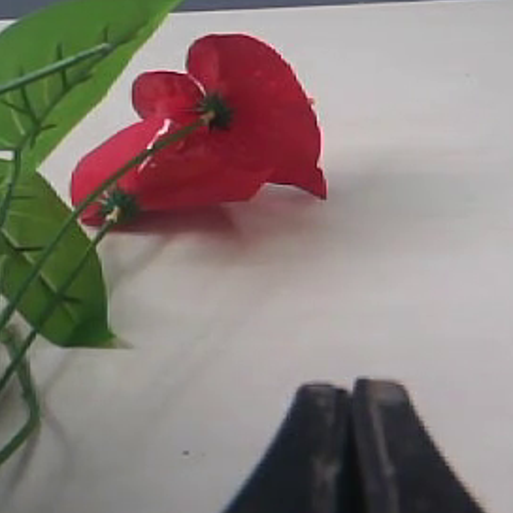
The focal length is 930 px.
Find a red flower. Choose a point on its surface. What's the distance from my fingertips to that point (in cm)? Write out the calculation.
Where the fingertips would meet: at (351, 449), depth: about 12.0 cm
Red flower: at (259, 136), depth: about 41.7 cm
Ahead = object depth - fingertip depth = 41.7 - 12.0 = 29.7 cm
Right of the fingertips: about -4.3 cm
Down from the fingertips: about -6.1 cm
Straight-line distance = sqrt(ahead^2 + right^2 + down^2) = sqrt(29.7^2 + (-4.3)^2 + (-6.1)^2) = 30.6 cm
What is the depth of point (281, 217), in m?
0.453
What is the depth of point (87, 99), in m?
0.370
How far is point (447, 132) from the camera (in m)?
0.515
